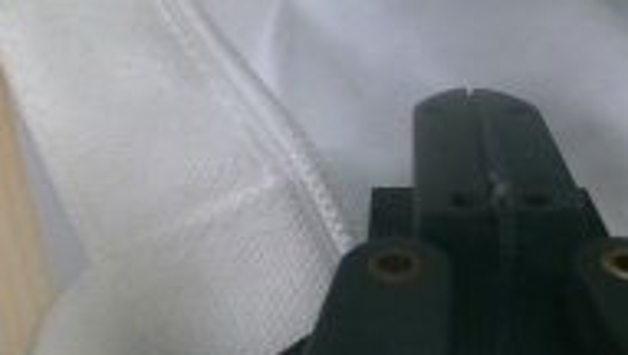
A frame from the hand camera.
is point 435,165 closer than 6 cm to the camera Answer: Nope.
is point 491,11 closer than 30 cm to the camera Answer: Yep.
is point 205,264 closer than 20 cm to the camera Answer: Yep.
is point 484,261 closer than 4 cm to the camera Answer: Nope.
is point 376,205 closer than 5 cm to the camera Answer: Nope.
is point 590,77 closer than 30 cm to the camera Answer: Yep.
